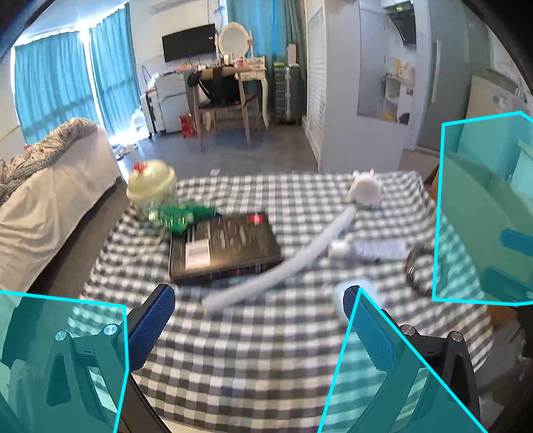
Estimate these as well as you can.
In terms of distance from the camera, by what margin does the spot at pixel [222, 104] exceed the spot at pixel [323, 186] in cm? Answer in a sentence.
The depth of the spot at pixel [222, 104] exceeds that of the spot at pixel [323, 186] by 106.2 centimeters.
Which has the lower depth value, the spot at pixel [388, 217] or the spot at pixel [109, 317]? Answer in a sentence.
When the spot at pixel [388, 217] and the spot at pixel [109, 317] are compared by distance to the camera, the closer is the spot at pixel [109, 317].
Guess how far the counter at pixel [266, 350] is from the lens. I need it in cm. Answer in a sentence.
The distance from the camera to the counter at pixel [266, 350] is 15.4 centimeters.
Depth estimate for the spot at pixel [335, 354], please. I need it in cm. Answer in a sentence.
Measured from the camera, the spot at pixel [335, 354] is 14.3 centimeters away.
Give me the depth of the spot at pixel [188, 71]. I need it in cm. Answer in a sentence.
The spot at pixel [188, 71] appears at a camera distance of 181.2 centimeters.
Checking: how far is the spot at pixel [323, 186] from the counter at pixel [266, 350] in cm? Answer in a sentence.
The distance separating the spot at pixel [323, 186] and the counter at pixel [266, 350] is roughly 25.9 centimeters.
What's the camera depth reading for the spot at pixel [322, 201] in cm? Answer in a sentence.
From where the picture was taken, the spot at pixel [322, 201] is about 29.7 centimeters away.
